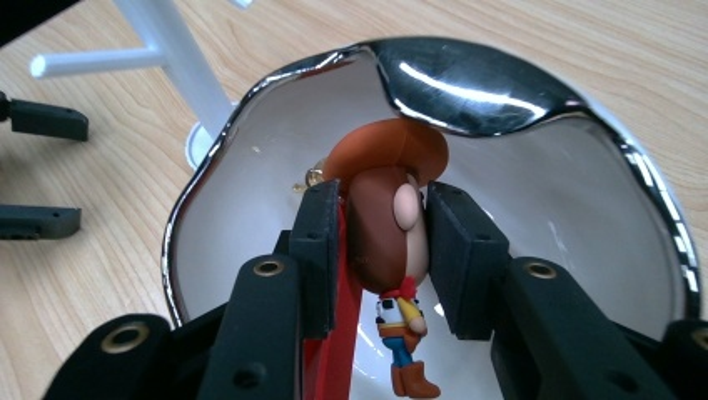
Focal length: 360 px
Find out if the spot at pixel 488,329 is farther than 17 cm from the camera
No

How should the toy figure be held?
Grip it gently but firmly by its head, without squeezing hard enough to mark it.

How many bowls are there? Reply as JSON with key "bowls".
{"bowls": 1}

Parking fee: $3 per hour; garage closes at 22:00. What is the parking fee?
$3 per hour

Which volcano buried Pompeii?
Mount Vesuvius buried Pompeii in AD 79.

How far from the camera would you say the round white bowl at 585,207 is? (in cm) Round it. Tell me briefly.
About 9 cm from the camera.

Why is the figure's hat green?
The figure's hat isn't green; it is orange-brown.

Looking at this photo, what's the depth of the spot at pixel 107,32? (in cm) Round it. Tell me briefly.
Depth: 31 cm.

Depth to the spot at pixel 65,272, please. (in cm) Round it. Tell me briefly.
Roughly 21 cm from the viewpoint.

